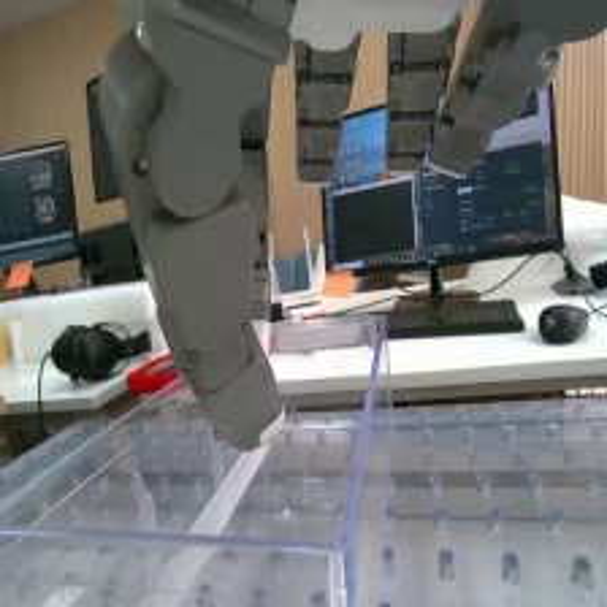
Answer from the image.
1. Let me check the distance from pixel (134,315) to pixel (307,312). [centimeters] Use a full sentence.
Taking depth into account, pixel (134,315) and pixel (307,312) are 47.3 centimetres apart.
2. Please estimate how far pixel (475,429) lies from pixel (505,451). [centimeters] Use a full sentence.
A straight line from pixel (475,429) to pixel (505,451) would be 2.7 centimetres long.
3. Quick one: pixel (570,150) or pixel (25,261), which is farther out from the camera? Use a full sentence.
Measured from the camera, the farther of pixel (25,261) and pixel (570,150) is pixel (570,150).
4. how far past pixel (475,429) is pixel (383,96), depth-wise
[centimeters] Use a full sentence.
Measured from the camera, pixel (383,96) sits behind pixel (475,429) by 225.5 centimetres.
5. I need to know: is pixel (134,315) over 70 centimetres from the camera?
yep
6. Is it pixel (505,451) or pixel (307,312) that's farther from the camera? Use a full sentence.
Of pixel (505,451) and pixel (307,312), the camera is farther from pixel (307,312).
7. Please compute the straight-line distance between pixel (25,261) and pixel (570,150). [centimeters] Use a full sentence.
The direct distance between pixel (25,261) and pixel (570,150) works out to 268.9 centimetres.
